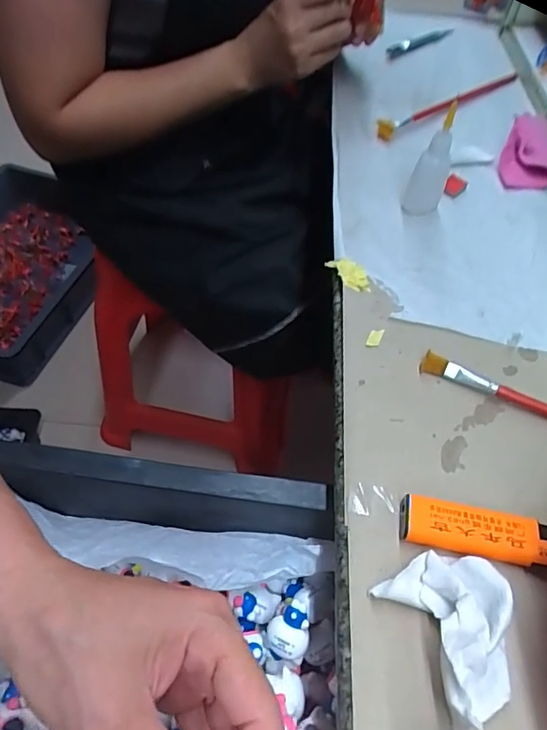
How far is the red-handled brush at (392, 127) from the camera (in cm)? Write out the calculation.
Edges: (378, 139), (516, 72)
True size parallel to the image plane ≈ 17.1 cm
Apparent size = √((516 − 378)² + (139 − 72)²) = 153 px
Focal length ≈ 510 px
Depth = focal length × true size / apparent size = 510 × 17.1 / 153 = 57.0 cm
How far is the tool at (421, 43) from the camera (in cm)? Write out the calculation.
Edges: (387, 55), (452, 29)
True size parallel to the image plane ≈ 9.6 cm
Apparent size = √((452 − 387)² + (55 − 29)²) = 70 px
Depth = focal length × true size / apparent size = 510 × 9.6 / 70 = 69.9 cm
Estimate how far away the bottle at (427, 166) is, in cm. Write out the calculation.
Edges: (457, 102), (405, 213)
True size parallel to the image plane ≈ 10.1 cm
Apparent size = √((457 − 405)² + (213 − 102)²) = 123 px
Depth = focal length × true size / apparent size = 510 × 10.1 / 123 = 41.9 cm
